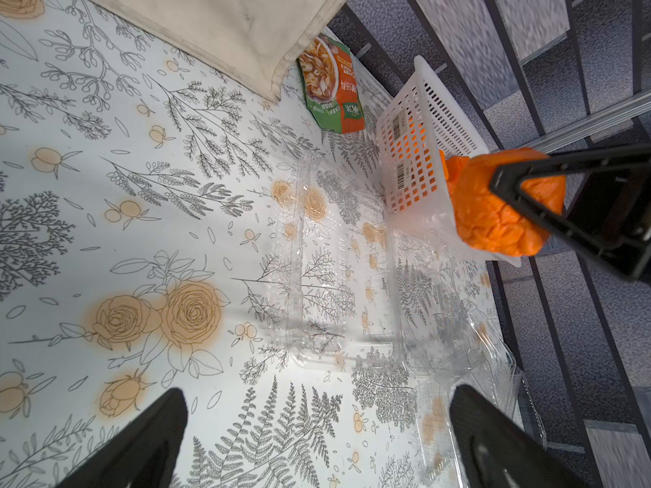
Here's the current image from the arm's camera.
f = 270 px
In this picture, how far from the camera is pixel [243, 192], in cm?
Around 25 centimetres.
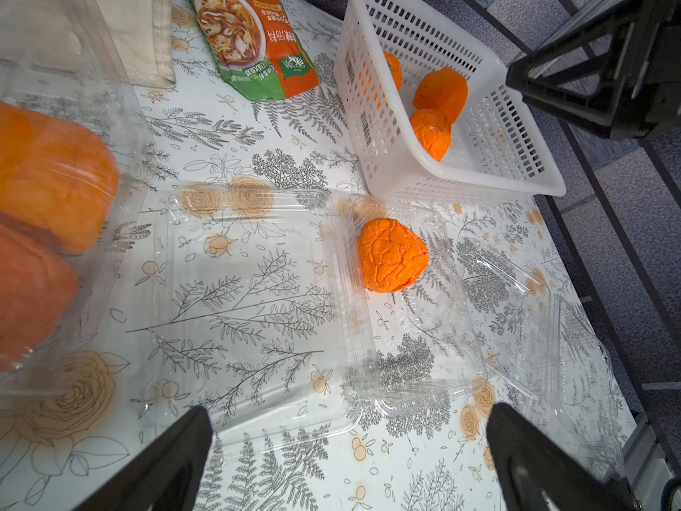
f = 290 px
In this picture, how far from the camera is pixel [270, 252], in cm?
Around 25 centimetres.
